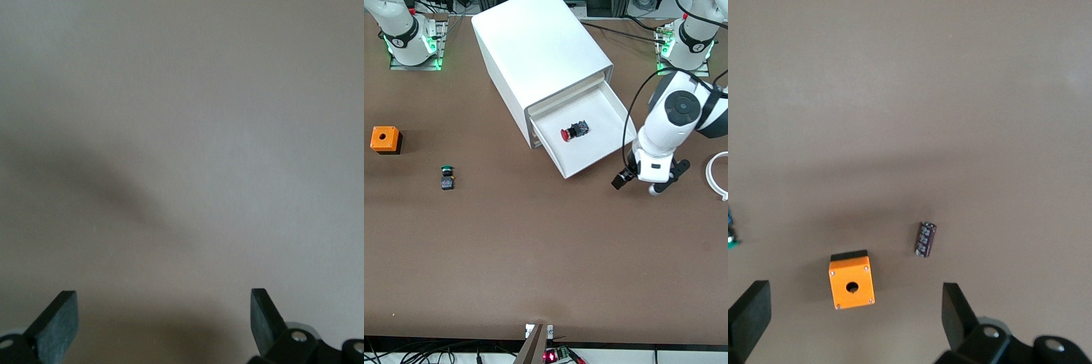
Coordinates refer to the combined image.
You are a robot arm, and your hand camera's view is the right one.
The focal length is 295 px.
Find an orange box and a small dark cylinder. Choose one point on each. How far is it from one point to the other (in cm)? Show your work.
Orange box: at (850, 281), depth: about 51.3 cm
Small dark cylinder: at (925, 238), depth: about 55.0 cm
Offset across the image: about 15.3 cm
Depth offset = 55.0 - 51.3 = 3.7 cm
Total distance = sqrt(offset across the image^2 + depth offset^2) = sqrt(15.3^2 + 3.7^2) = 15.7 cm
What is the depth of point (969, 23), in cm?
50.3
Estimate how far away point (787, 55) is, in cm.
48.4
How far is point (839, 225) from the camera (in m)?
0.554
